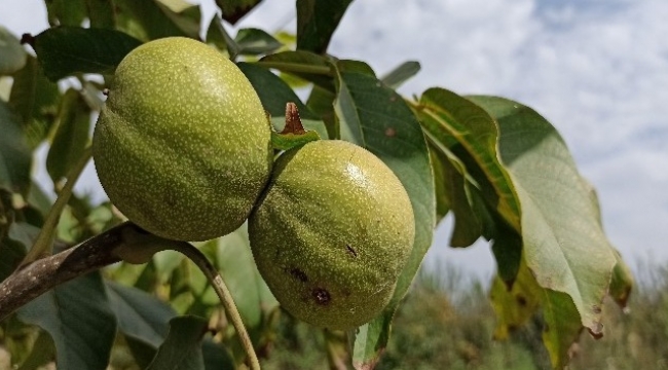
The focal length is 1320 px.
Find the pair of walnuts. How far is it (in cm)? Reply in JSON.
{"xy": [234, 179], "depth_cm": 30.5}
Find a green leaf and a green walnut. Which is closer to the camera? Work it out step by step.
Green leaf: pixel (471, 146), depth ≈ 38.2 cm
Green walnut: pixel (183, 140), depth ≈ 29.8 cm
Depths: 29.8 < 38.2
Closer to the camera: green walnut
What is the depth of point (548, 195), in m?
0.369
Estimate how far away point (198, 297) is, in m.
0.455
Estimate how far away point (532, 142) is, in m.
0.382
